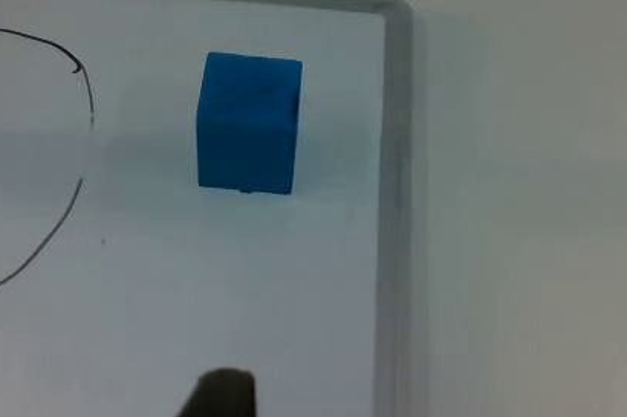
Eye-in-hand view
1. What's your best estimate of how long the blue cube near column 248, row 122 is? (Unit: centimeters) Reply in plain English.
Around 6.8 centimeters, longest side.
2. Check whether the width of the blue cube near column 248, row 122 is under 3.3 centimeters.
no
3. Find the depth of the blue cube near column 248, row 122. (Unit: centimeters) Reply in plain English.
The blue cube near column 248, row 122 sits about 44.2 centimeters away.
